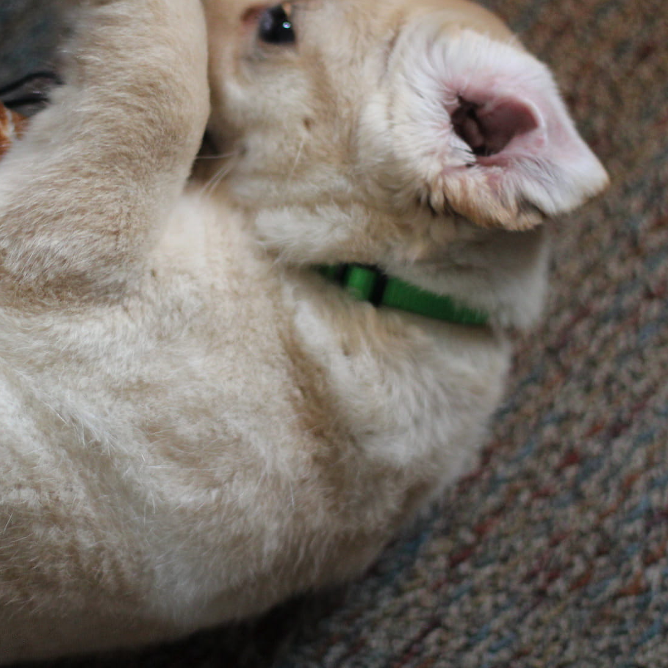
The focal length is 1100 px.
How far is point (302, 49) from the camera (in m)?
0.395
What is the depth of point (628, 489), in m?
0.491
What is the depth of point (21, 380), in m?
0.350
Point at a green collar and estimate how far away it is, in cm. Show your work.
Pixel: (399, 294)
Edge pixels: (316, 266), (488, 323)
Size in the image = sqrt((488 - 316)**2 + (323 - 266)**2) = 181 px
Actual size ~ 6.2 cm
Distance = focal length * actual size / size in the image = 1100 * 6.2 / 181 = 37.7 cm
